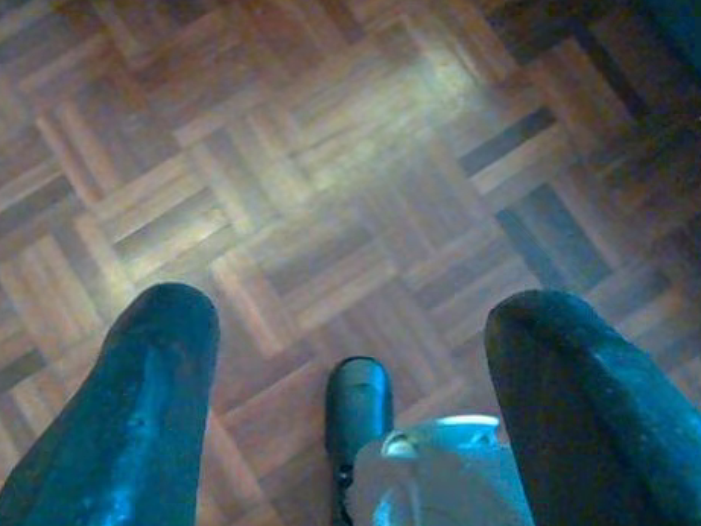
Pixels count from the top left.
Compute the norm of the vector from pixel (390, 335) to pixel (247, 128). Measure in inches. about 11.2in
Along the viewing direction, how far away is pixel (247, 128), in inches? about 27.4in
Please report the distance between the lens and pixel (595, 60). Measure in inches. about 29.1in
From this vantage point, how far off is pixel (390, 335), in inches? about 26.6in
What is the Euclidean distance between pixel (409, 406) and pixel (595, 60), in inches? about 18.0in
Find out if pixel (361, 301) is farther than 51in from the camera
Yes or no? no
